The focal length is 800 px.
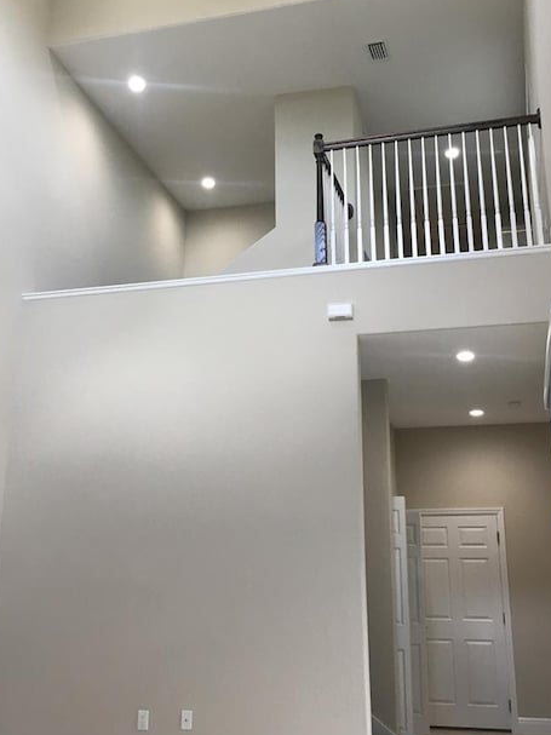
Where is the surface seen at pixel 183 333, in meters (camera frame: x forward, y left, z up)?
(5.92, 0.68, 0.25)

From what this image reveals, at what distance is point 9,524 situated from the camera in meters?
5.87

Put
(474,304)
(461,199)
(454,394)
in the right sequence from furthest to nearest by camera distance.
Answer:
(461,199), (454,394), (474,304)

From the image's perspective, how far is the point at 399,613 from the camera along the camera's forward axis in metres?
6.63

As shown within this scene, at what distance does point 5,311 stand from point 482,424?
198 inches

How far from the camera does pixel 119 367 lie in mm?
5989

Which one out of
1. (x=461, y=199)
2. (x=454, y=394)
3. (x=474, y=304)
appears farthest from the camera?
(x=461, y=199)

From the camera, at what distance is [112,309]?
611 cm

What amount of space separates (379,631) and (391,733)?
74cm

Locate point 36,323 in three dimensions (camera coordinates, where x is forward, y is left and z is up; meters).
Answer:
(6.27, 1.87, 0.34)

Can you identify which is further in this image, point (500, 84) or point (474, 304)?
point (500, 84)

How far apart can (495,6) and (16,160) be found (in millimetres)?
4079

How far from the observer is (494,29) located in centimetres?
669

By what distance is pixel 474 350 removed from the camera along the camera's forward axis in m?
5.89

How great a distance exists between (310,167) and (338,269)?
205 centimetres

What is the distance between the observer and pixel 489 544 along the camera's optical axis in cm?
828

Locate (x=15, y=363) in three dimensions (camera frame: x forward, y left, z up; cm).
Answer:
(619, 201, 3)

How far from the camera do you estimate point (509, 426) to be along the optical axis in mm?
8554

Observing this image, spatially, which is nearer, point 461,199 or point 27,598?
point 27,598

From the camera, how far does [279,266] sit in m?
7.06

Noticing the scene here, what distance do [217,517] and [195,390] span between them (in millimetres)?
917

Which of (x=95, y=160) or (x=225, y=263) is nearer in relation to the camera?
(x=95, y=160)

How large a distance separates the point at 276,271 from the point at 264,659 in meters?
2.62
